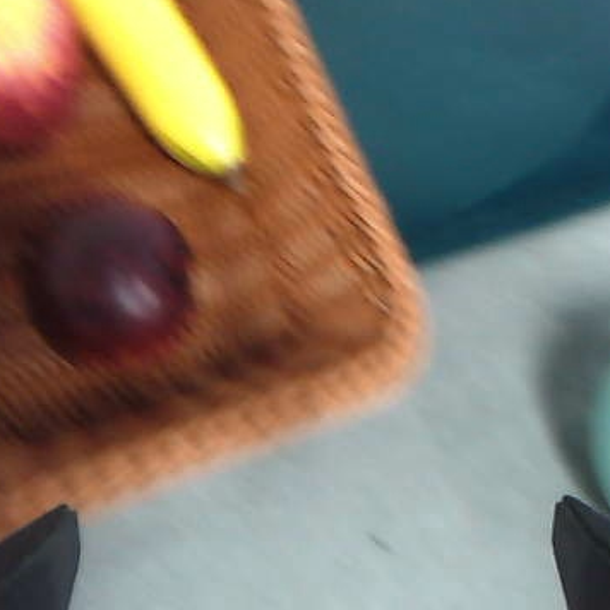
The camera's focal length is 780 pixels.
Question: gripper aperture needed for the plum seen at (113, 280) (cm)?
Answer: 5.7

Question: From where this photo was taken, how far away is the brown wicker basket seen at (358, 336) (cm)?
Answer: 29.8

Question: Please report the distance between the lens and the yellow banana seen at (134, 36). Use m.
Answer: 0.302

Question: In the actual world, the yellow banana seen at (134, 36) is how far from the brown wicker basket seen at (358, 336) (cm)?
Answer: 14.5

